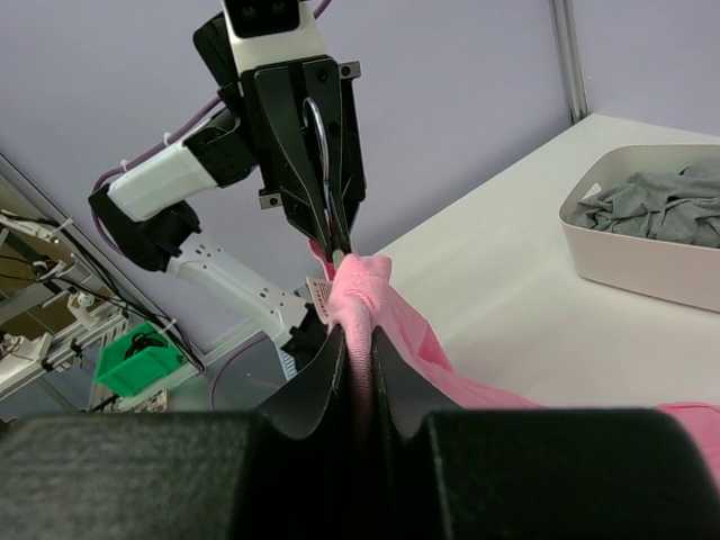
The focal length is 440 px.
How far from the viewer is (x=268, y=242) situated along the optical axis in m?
0.897

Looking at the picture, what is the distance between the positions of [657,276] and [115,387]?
99.6cm

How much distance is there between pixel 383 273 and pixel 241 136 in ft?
0.877

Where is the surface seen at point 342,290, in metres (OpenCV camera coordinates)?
(-0.007, 0.005, 0.146)

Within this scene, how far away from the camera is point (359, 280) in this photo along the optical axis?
0.149 metres

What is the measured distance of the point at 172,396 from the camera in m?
0.890

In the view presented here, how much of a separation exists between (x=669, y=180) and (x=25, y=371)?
139.3cm

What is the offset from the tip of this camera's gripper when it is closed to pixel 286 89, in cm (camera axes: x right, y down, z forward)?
(-4.5, -13.0, 11.4)

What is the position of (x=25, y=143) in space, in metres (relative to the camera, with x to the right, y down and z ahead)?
(-0.536, -0.208, 0.688)

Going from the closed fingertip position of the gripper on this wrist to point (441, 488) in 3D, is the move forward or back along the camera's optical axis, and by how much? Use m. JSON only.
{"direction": "back", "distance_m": 0.115}

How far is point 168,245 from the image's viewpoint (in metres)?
0.563

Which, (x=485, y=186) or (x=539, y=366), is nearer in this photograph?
(x=539, y=366)

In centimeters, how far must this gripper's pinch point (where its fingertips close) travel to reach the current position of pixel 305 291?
82.8

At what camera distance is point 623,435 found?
0.033 m

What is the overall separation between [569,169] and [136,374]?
38.78 inches

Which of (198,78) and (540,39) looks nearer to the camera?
(198,78)

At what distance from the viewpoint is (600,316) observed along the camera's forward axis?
0.603 m

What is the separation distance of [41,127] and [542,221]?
0.854 m

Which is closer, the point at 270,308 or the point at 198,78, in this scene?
the point at 270,308

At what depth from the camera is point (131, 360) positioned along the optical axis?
2.945 feet

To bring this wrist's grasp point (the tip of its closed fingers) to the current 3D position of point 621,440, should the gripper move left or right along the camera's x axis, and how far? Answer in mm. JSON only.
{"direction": "right", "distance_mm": 21}

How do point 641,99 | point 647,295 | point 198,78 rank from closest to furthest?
1. point 647,295
2. point 198,78
3. point 641,99

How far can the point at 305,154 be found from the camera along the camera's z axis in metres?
0.265

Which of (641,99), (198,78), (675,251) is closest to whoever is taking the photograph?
(675,251)

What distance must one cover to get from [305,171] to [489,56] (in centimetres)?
78.6

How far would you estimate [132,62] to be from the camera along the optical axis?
690 mm

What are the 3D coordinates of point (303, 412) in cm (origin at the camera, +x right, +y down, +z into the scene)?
(-1.1, 2.4, 7.7)
